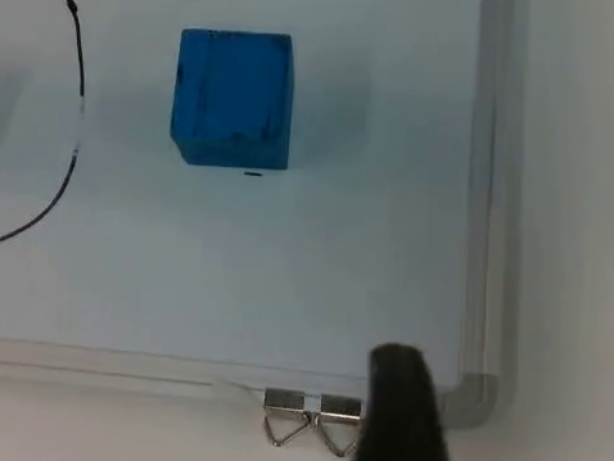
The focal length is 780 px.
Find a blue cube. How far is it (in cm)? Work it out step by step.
Position in the image: (234, 76)
Edge pixels: (228, 166), (237, 33)
Apparent span = √((237 − 228)² + (166 − 33)²) = 133 px
Actual span ≈ 6.4 cm
Distance = focal length × actual span ÷ apparent span = 780 × 6.4 ÷ 133 = 37.5 cm
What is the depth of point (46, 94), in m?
0.401
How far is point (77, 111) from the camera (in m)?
0.397
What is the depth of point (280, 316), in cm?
36.5
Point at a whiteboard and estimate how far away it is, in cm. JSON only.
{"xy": [317, 262], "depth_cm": 37.1}
